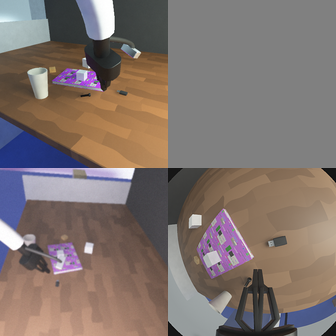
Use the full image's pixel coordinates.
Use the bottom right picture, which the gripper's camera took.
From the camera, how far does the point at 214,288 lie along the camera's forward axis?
292 mm

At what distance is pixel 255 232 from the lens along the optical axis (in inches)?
5.82

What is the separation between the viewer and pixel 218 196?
0.513 feet

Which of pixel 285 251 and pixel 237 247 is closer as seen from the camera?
pixel 285 251

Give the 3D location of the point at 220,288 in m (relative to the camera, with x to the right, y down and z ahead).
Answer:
(-0.151, 0.174, 0.266)

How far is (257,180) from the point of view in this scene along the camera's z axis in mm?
107

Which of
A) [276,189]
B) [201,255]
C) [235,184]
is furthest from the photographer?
[201,255]

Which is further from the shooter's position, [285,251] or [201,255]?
[201,255]

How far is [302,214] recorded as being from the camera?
10.1 cm

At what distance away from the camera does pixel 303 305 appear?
0.14m

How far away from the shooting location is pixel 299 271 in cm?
13.1

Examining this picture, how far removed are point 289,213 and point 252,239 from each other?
103 millimetres

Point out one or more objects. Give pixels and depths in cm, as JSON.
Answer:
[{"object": "bolt", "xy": [248, 280], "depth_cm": 17.4}, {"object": "plug", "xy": [278, 242], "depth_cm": 12.7}, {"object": "book", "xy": [223, 245], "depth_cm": 17.3}, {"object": "cube", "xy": [195, 221], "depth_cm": 18.0}, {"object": "cup", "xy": [220, 301], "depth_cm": 18.9}, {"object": "block", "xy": [211, 259], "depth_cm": 16.4}]

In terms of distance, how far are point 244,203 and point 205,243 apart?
0.604ft

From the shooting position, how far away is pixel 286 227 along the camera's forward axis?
0.402 ft

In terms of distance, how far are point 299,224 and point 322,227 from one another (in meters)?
0.06

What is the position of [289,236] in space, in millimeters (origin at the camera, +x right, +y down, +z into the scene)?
(79, -32, 125)

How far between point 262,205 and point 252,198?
34 mm
